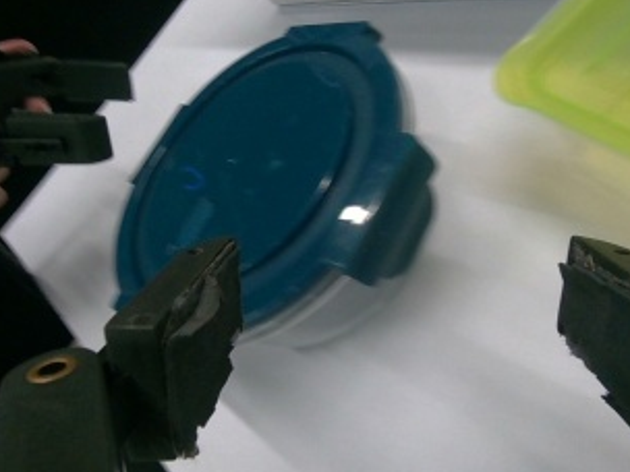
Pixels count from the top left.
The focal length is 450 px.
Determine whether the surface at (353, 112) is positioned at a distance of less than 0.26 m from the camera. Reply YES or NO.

YES

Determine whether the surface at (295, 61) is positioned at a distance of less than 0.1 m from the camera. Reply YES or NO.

NO

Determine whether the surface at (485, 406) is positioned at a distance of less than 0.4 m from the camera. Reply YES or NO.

YES

